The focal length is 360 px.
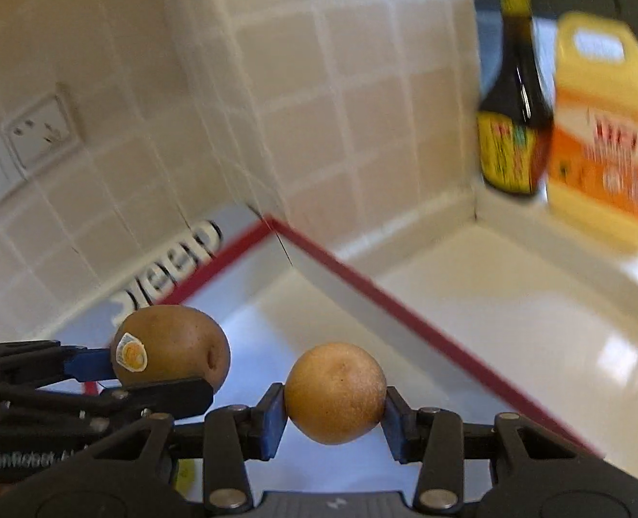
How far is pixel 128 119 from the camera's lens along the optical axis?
1.207 ft

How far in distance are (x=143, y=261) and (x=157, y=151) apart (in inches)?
5.91

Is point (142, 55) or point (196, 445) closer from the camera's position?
point (196, 445)

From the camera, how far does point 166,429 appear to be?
76mm

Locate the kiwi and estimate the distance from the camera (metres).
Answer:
(172, 344), 0.159 metres

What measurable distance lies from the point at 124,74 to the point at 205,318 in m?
0.346

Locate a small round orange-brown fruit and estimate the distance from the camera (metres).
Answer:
(336, 392), 0.114 metres

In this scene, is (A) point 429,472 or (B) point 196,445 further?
(B) point 196,445

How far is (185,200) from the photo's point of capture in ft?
1.507

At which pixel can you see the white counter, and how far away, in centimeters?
(550, 327), 28.9 centimeters

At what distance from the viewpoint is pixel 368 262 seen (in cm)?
38.1

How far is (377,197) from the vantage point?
14.22 inches

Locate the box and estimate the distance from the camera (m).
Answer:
(382,303), 0.227 m

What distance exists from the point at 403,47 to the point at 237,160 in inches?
8.04

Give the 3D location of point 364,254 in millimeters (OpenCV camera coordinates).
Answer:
(47, -5, 374)

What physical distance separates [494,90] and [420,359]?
30.9cm

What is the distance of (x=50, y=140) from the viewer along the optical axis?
1.039 ft

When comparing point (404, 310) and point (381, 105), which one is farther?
point (381, 105)

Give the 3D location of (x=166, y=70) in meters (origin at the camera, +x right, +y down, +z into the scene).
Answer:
(-0.185, -0.235, 0.363)

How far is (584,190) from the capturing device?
28.8 cm

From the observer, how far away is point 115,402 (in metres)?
0.115
